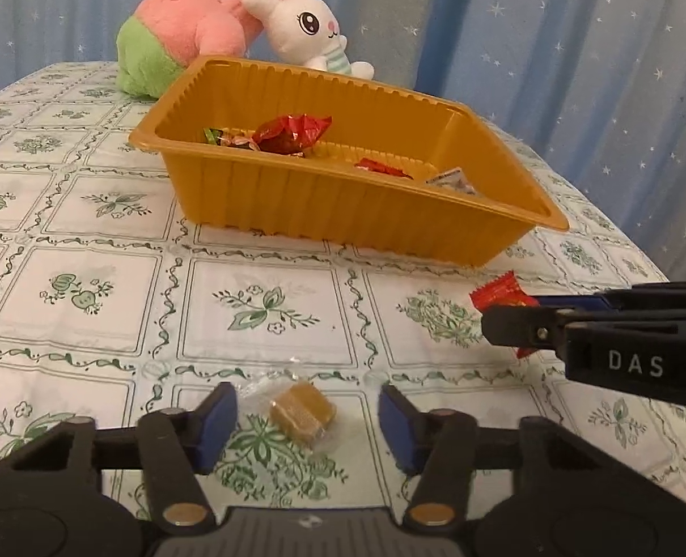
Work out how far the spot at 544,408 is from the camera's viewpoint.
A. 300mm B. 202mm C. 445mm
B
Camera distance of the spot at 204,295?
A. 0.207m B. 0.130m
A
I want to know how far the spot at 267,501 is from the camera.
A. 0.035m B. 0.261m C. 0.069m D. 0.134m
D
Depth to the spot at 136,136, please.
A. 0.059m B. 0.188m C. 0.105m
B
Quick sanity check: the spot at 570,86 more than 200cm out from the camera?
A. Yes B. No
B
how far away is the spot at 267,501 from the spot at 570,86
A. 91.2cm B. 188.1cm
A
